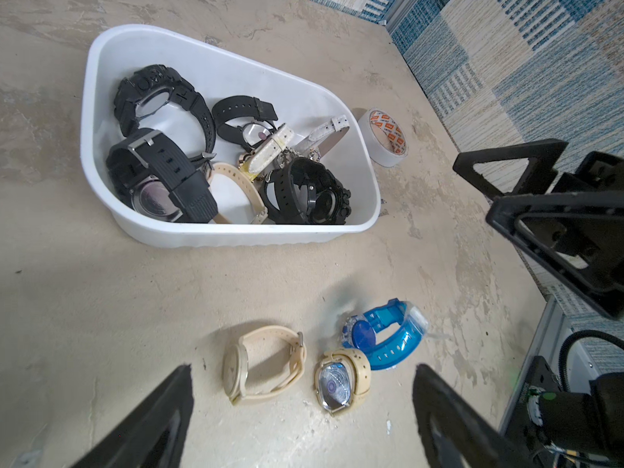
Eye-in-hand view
Which is farther out, pixel (252, 78) or pixel (269, 441)?
Answer:
pixel (252, 78)
Which is the far one, pixel (540, 344) or pixel (543, 249)?
Answer:
pixel (540, 344)
Need the farther of pixel (243, 210) and pixel (542, 52) from the camera.
Answer:
pixel (542, 52)
